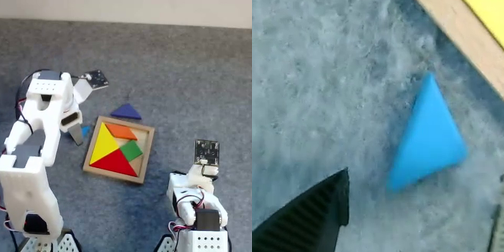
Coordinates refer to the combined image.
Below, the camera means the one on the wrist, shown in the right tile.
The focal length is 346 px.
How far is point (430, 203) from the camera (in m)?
0.147
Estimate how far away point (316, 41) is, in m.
0.122
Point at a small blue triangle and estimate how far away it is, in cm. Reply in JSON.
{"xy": [428, 137], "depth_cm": 13.0}
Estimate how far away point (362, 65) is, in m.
0.125
